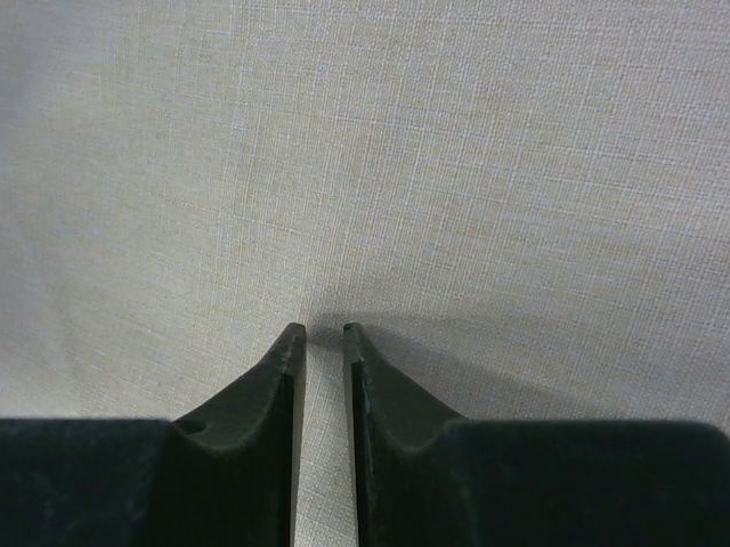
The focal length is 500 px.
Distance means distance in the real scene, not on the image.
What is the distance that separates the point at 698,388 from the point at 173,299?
0.524ft

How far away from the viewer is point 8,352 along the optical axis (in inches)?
8.43

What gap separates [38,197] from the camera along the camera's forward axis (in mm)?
192

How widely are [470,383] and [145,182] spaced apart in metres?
0.129

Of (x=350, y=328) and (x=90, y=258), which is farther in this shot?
(x=90, y=258)

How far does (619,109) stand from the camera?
0.399 feet

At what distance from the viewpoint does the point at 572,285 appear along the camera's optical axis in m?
0.131

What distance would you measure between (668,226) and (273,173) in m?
0.108

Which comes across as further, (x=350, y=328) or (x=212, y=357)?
(x=212, y=357)

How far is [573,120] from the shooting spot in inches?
4.93

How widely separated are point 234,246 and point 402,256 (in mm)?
57

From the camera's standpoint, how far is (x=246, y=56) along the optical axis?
0.151 meters

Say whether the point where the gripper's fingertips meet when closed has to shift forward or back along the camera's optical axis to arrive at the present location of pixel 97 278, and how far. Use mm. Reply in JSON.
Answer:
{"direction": "forward", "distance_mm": 38}

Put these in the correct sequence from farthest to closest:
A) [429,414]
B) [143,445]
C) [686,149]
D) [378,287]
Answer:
[378,287] → [686,149] → [429,414] → [143,445]

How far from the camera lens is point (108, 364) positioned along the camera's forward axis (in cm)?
19.2

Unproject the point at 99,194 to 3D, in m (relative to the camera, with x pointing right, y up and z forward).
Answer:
(-0.100, 0.030, 0.180)

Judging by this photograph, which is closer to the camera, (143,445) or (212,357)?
(143,445)

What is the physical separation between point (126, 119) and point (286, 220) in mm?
73

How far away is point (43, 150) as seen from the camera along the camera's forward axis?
0.187 meters

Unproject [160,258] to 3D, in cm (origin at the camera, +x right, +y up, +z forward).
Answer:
(-7.4, 0.6, 17.4)

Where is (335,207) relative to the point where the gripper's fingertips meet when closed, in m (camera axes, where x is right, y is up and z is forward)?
(0.003, 0.037, 0.001)

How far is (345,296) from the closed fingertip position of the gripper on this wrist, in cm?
1.3

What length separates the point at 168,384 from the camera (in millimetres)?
183

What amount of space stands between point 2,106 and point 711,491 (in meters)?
0.246

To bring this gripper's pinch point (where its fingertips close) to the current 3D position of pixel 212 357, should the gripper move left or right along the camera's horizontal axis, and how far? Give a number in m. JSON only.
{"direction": "left", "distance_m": 0.042}

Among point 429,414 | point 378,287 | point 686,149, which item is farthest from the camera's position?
point 378,287

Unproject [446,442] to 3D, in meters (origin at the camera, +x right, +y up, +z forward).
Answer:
(0.007, -0.014, 0.041)
